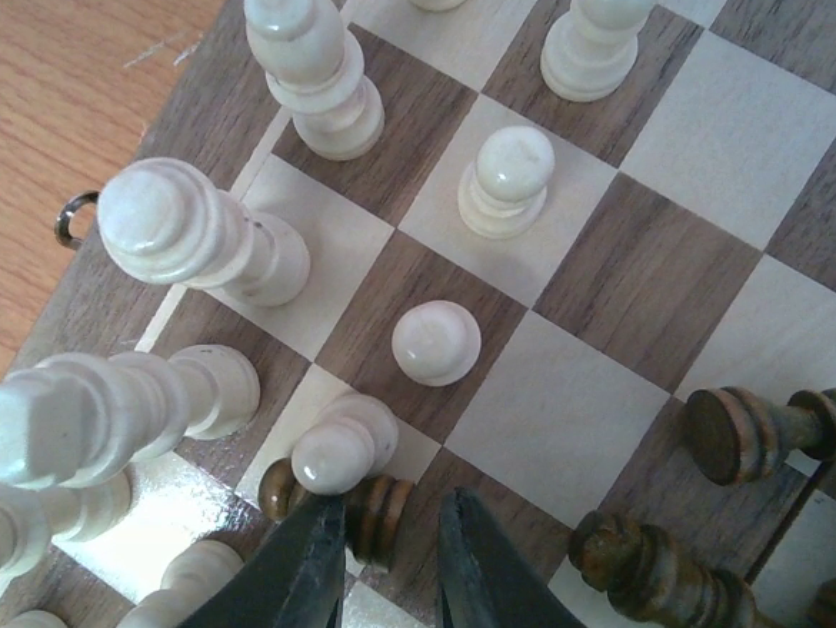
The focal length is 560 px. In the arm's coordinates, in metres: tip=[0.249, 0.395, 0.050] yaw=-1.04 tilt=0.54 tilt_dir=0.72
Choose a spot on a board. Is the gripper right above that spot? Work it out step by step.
Board: pixel (680, 265)
Going straight down, the gripper lands at: (398, 509)
Gap right in the picture ≈ 0.050 m
Gap up in the picture ≈ 0.042 m
Picture right, in the arm's axes = (cos(yaw), sin(yaw)) = (cos(-1.04), sin(-1.04)) = (0.506, -0.862)
Picture up, in the arm's axes = (-sin(yaw), cos(yaw)) = (0.862, 0.506)
Move = gap right × picture right + gap up × picture up = 0.050 × (0.506, -0.862) + 0.042 × (0.862, 0.506) = (0.062, -0.022) m
Goal = tip + move = (0.249, 0.395) + (0.062, -0.022) = (0.311, 0.373) m
Distance to move = √(0.062² + (-0.022)²) = 0.066 m
Lined up (within 0.02 m)? 0.066 ≥ 0.02, so no
